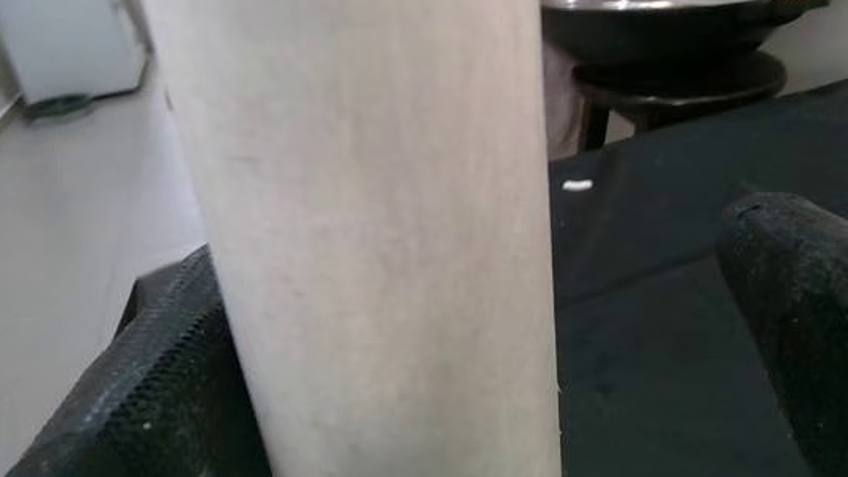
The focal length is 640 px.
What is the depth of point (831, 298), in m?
0.07
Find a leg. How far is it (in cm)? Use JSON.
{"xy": [362, 151], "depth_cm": 5.1}
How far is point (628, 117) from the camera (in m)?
0.82
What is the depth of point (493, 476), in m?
0.07
